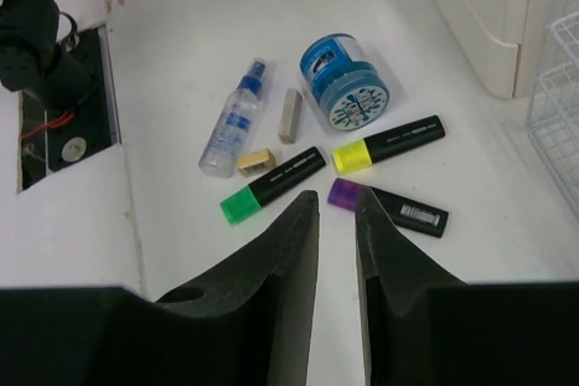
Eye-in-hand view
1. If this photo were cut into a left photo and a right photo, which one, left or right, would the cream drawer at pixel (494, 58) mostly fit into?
right
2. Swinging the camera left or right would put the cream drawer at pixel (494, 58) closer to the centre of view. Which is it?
right
